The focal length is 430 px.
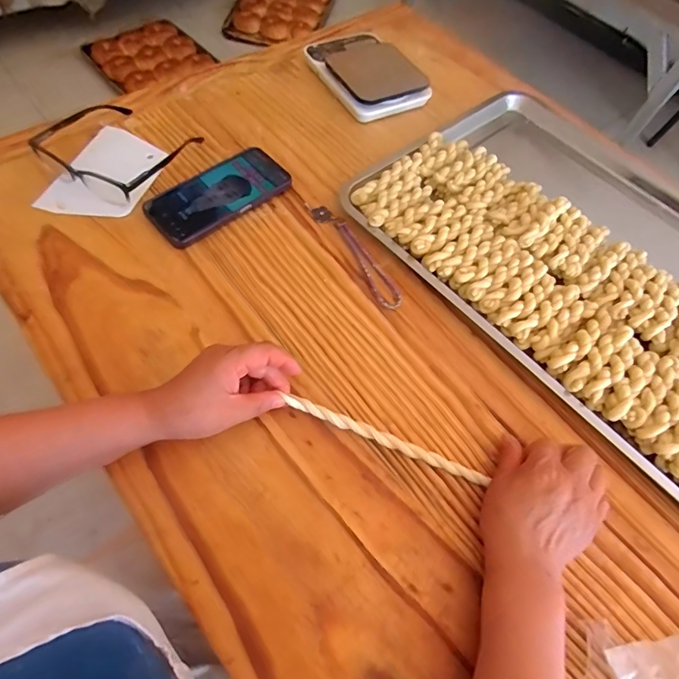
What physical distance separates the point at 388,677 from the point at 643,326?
1.303 feet

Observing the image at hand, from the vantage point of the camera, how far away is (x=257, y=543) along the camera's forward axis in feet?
1.113

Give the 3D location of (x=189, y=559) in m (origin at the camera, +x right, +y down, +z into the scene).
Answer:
(-0.116, 0.170, 0.332)

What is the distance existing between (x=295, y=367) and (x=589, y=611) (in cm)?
30.2

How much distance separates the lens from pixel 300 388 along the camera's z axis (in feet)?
1.342

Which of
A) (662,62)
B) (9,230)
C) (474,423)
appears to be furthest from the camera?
(662,62)

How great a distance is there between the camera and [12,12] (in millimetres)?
1630

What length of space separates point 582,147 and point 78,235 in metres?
0.667

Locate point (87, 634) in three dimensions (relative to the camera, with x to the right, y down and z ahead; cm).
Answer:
(-13.9, 16.3, 23.7)

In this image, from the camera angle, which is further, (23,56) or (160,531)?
(23,56)

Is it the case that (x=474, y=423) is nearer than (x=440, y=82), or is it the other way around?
(x=474, y=423)

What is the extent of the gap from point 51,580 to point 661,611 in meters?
0.437

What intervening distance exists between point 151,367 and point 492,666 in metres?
0.356

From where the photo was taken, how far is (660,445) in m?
0.384

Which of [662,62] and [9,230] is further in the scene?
[662,62]

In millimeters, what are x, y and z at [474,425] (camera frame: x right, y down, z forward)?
(126, 81, 403)

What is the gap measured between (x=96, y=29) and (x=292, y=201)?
1.879 metres

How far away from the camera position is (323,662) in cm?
30.6

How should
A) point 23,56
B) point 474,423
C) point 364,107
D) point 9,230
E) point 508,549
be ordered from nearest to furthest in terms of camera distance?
point 508,549, point 474,423, point 9,230, point 364,107, point 23,56

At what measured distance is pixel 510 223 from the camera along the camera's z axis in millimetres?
488

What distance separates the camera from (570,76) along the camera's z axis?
181.6cm

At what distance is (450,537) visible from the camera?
1.167 feet

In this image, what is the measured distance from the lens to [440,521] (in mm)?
362
